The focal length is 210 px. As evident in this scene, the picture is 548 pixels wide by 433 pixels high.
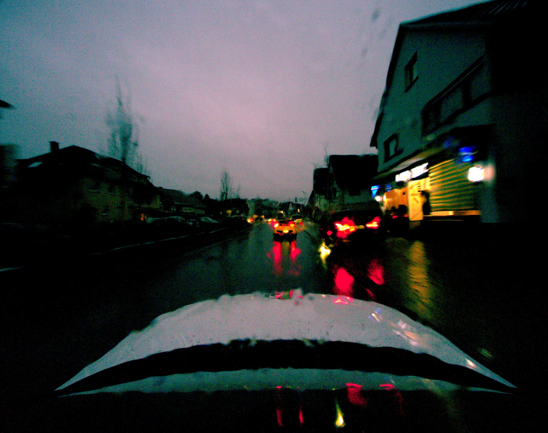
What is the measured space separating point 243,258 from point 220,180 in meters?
15.4

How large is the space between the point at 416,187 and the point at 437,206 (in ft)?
7.14

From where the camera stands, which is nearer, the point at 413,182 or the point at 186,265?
the point at 186,265

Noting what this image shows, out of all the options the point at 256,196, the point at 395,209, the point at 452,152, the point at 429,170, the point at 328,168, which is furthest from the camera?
the point at 256,196

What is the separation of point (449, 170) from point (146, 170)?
59.3ft

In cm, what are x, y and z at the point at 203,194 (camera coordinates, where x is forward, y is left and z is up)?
(5328, 1935, 529)

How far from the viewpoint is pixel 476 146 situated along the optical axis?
6.34 metres

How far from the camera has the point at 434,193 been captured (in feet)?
28.8

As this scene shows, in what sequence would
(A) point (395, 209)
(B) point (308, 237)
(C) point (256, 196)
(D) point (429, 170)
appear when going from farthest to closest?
(C) point (256, 196) → (B) point (308, 237) → (A) point (395, 209) → (D) point (429, 170)

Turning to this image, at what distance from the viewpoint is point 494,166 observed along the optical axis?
19.6 ft

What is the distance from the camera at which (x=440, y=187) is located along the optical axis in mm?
8195

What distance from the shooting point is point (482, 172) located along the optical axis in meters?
6.32

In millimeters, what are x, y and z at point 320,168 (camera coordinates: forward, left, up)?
(13974, -2919, 3125)

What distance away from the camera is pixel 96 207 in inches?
941

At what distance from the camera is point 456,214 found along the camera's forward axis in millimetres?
7434

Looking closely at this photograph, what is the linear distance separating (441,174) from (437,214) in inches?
64.1

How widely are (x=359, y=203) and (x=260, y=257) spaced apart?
21.6 m

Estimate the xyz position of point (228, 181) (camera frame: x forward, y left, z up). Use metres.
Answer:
(21.84, 5.21, 3.54)

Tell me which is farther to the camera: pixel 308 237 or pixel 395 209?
pixel 308 237

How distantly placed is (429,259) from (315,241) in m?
6.44

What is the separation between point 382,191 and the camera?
45.0ft

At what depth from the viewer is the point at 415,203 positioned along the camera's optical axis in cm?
1048

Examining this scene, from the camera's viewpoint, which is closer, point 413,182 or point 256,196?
point 413,182
